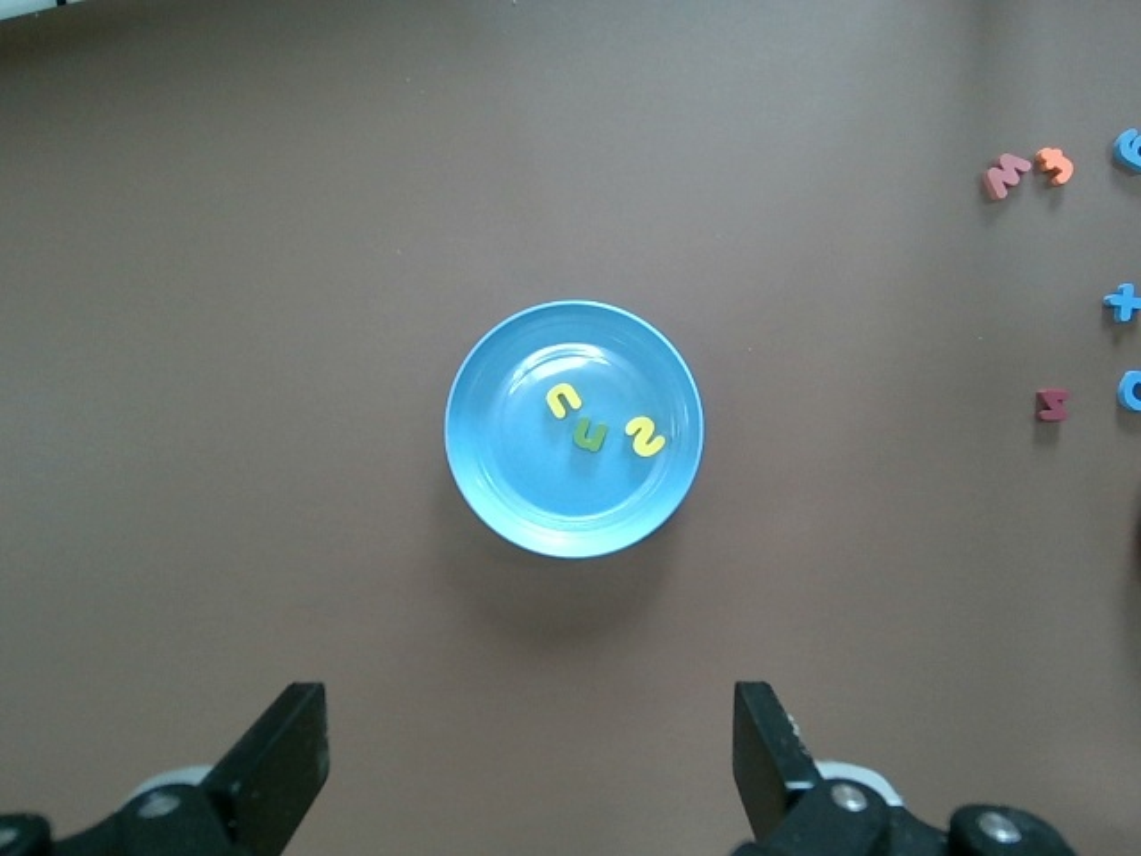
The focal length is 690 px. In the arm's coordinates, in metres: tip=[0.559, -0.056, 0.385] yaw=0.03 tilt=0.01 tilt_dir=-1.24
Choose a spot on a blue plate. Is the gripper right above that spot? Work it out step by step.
Blue plate: pixel (567, 480)
Where the gripper would land: (561, 464)
Offset right in the picture ≈ 0.005 m
Offset up in the picture ≈ -0.012 m
Picture right, in the arm's axes = (cos(yaw), sin(yaw)) = (cos(0.03), sin(0.03)) = (1.000, 0.030)
Picture up, in the arm's axes = (-sin(yaw), cos(yaw)) = (-0.030, 1.000)
Move = offset right × picture right + offset up × picture up = 0.005 × (1.000, 0.030) + (-0.012) × (-0.030, 1.000) = (0.005, -0.012) m
New position = tip + move = (0.559, -0.056) + (0.005, -0.012) = (0.564, -0.068) m
Distance to move = √(0.005² + (-0.012)²) = 0.013 m
Lined up (within 0.02 m)? 0.013 < 0.02, so yes
